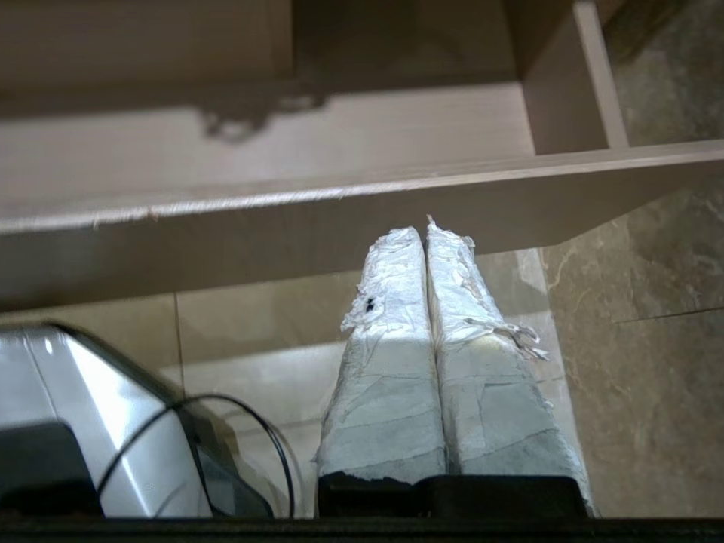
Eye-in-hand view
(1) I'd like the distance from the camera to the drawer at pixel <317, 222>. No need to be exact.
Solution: About 32 centimeters.
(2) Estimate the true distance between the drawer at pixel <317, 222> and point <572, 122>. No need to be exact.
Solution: About 30 centimeters.
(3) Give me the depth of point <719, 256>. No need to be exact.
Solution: About 46 centimeters.
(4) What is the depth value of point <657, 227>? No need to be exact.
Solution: About 54 centimeters.
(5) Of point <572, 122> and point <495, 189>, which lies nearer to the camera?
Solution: Point <495, 189>.
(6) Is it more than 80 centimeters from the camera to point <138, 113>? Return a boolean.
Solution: False
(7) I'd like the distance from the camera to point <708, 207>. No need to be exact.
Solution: About 46 centimeters.
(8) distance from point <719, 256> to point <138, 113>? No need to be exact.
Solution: About 60 centimeters.
